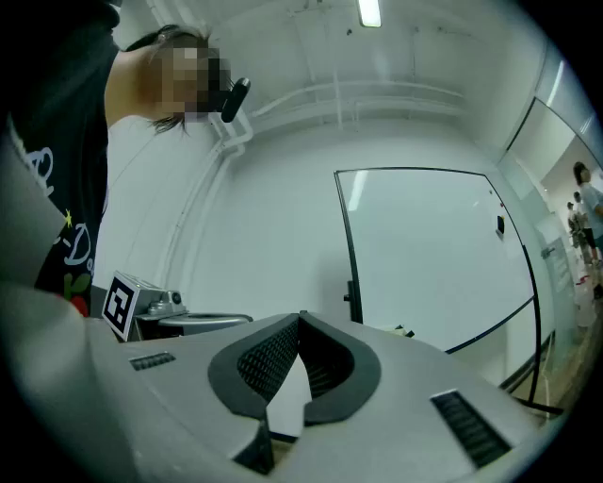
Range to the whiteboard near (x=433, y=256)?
approx. 433 millimeters
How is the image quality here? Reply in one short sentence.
The view has strong fisheye distortion with dark corners, and the person's face is pixelated.
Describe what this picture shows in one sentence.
A wide-angle view over a grey gripper with black textured fingers shows a person in a dark printed top leaning in on the left, a whiteboard in a white room, and more people in the background on the right.
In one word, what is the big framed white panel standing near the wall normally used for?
Writing
